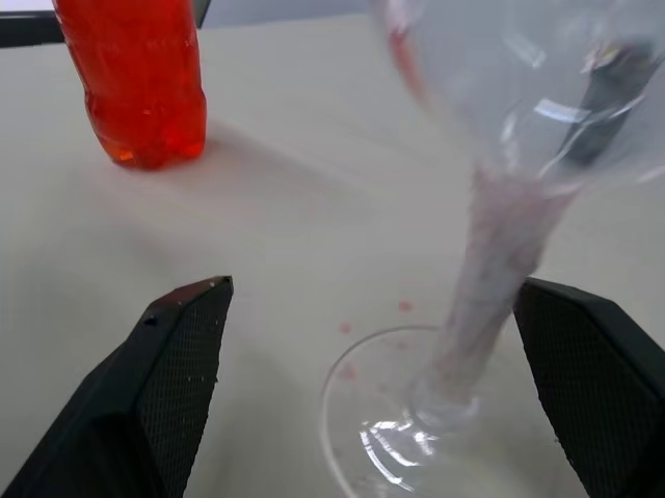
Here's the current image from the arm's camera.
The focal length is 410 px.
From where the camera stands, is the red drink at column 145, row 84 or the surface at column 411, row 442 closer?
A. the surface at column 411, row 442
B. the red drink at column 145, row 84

A.

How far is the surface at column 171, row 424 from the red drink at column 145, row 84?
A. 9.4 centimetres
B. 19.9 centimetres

B.

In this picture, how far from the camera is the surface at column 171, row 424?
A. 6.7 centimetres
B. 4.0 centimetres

A.

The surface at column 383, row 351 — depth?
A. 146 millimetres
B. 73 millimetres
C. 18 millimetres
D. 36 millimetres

A.

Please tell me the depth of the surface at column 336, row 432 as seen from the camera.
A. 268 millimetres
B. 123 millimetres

B.

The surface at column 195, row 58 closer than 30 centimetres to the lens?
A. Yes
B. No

A.

